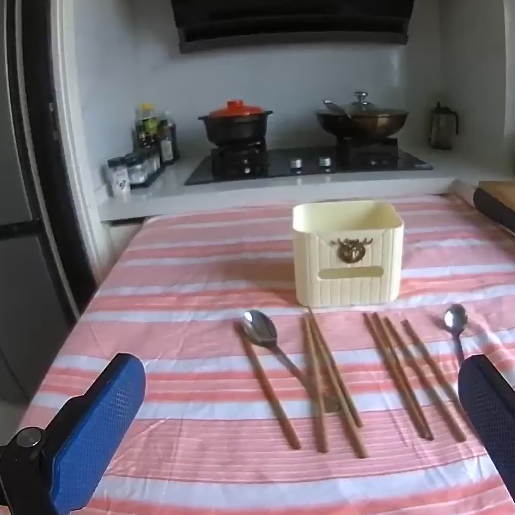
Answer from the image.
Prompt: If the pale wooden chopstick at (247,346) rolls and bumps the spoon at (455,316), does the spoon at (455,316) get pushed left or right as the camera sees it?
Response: right

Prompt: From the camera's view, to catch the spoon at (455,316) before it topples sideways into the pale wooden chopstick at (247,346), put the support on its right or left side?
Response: left

